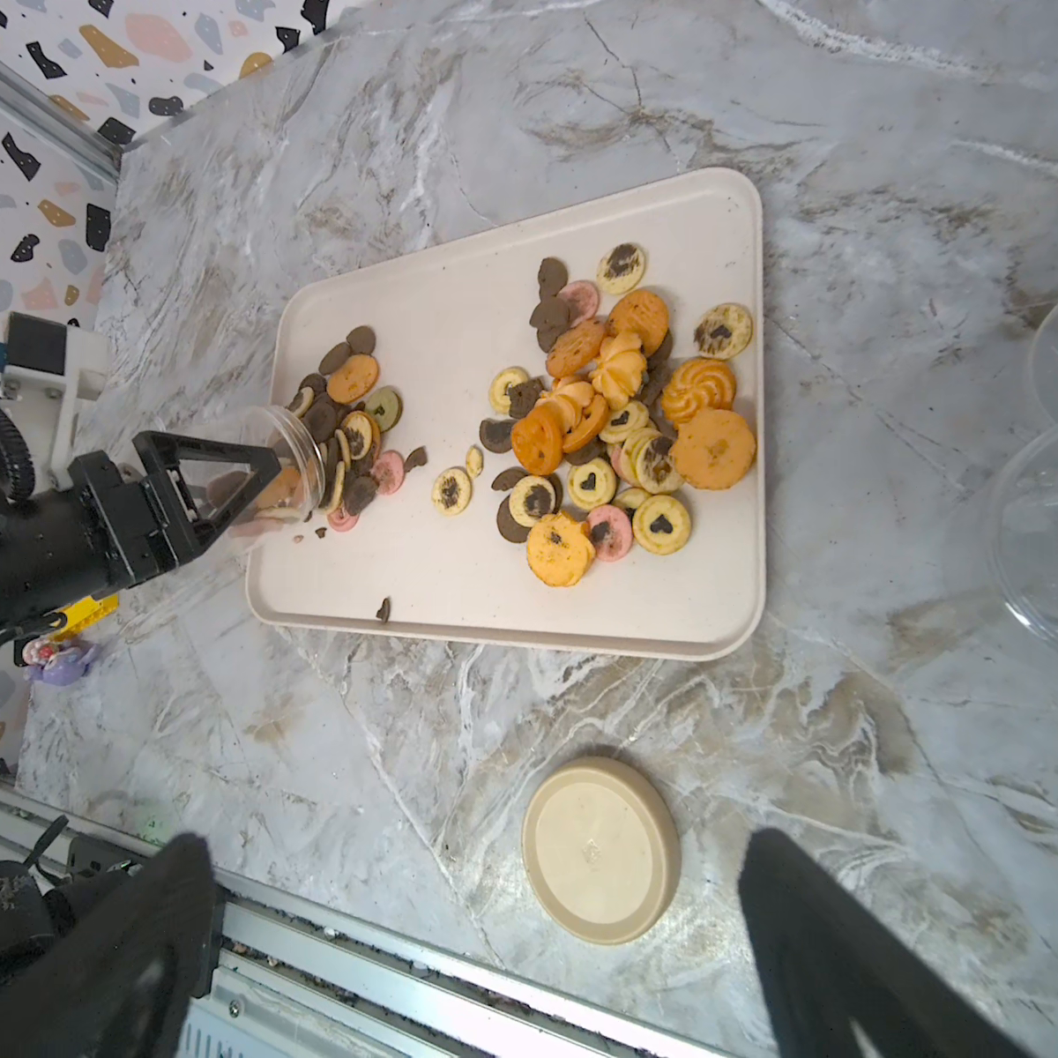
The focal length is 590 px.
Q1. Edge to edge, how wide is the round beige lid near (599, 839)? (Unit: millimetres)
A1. The round beige lid near (599, 839): about 83 mm.

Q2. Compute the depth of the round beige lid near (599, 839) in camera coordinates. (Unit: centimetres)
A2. It's 30.7 cm away.

